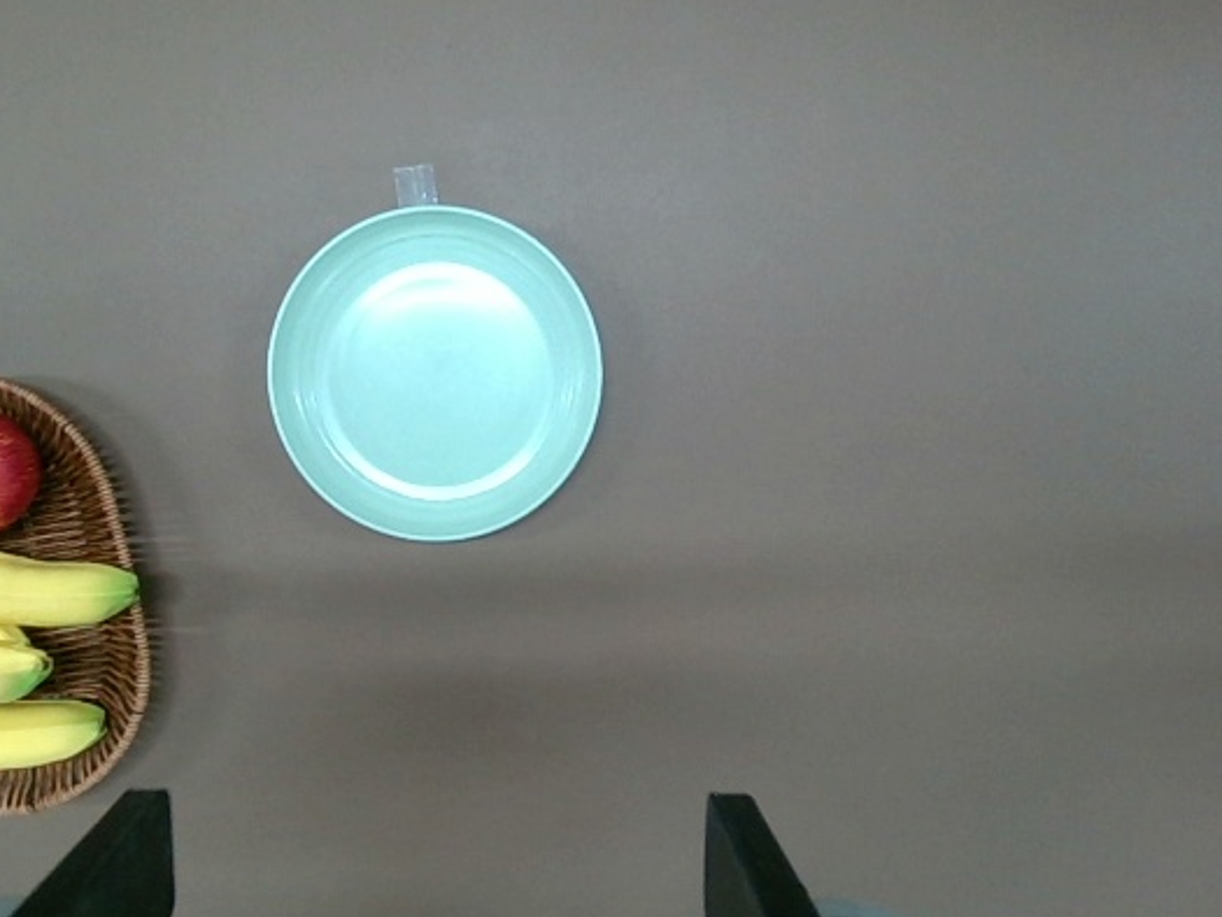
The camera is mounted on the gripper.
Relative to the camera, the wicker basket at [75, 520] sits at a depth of 22.1 inches.
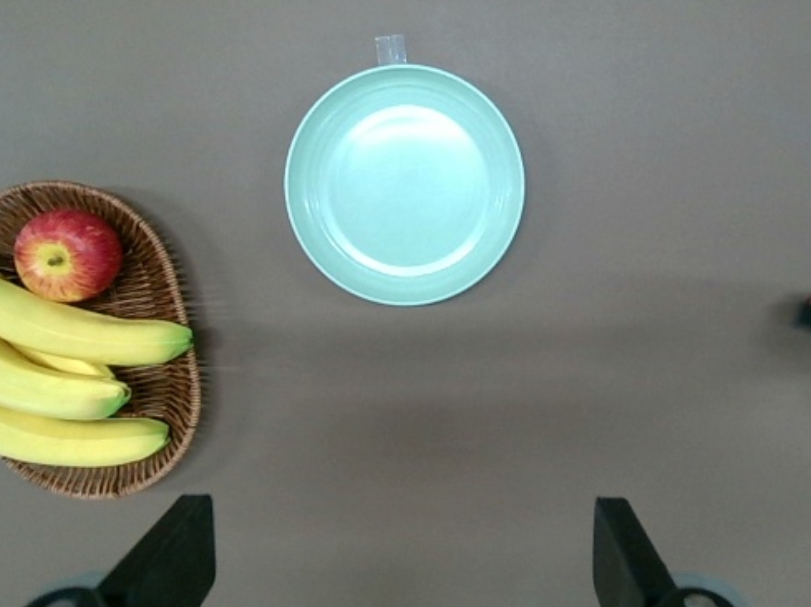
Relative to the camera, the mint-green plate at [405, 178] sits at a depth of 21.5 inches.
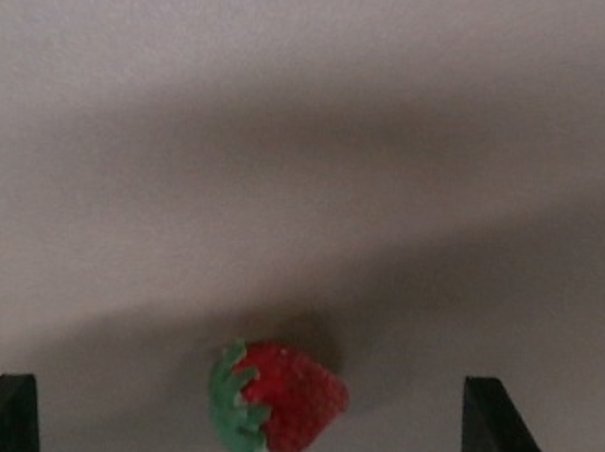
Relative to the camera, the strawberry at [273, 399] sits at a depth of 7.0 inches.
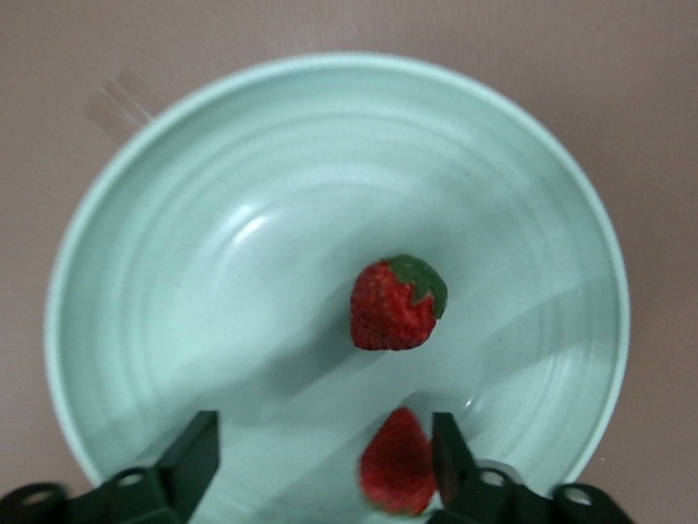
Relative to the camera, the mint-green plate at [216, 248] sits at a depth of 6.0 inches.
